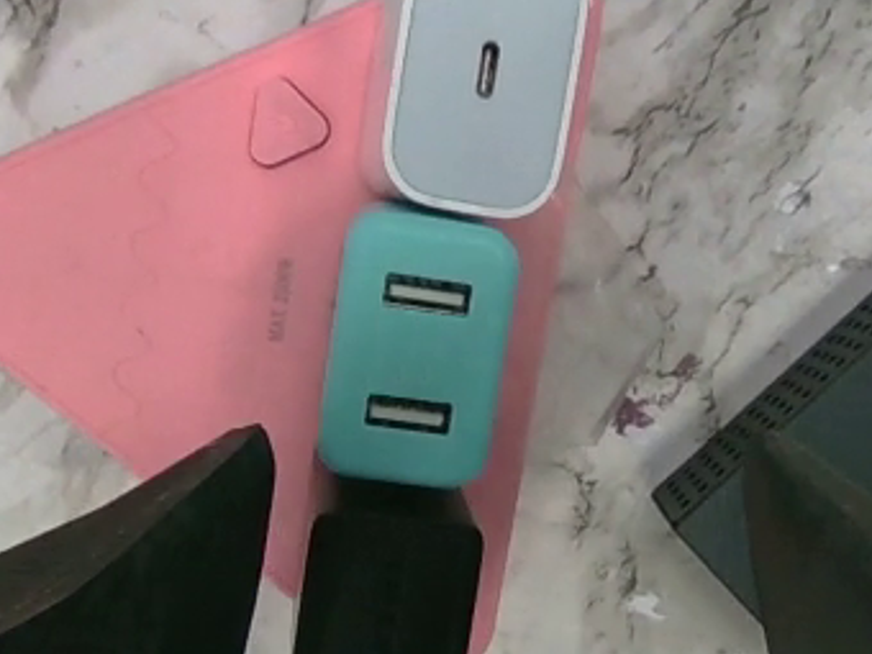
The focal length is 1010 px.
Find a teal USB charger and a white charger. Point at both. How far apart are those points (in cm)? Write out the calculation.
Teal USB charger: at (427, 283), depth ~ 14.7 cm
White charger: at (483, 39), depth ~ 14.8 cm
Difference across the image ~ 3.7 cm
Depth difference = 14.8 - 14.7 = 0.1 cm
Total distance = sqrt(difference across the image**2 + depth difference**2) = sqrt(3.7**2 + 0.1**2) = 3.7 cm
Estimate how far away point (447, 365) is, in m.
0.148
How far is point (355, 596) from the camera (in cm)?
14.8
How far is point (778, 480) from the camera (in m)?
0.128
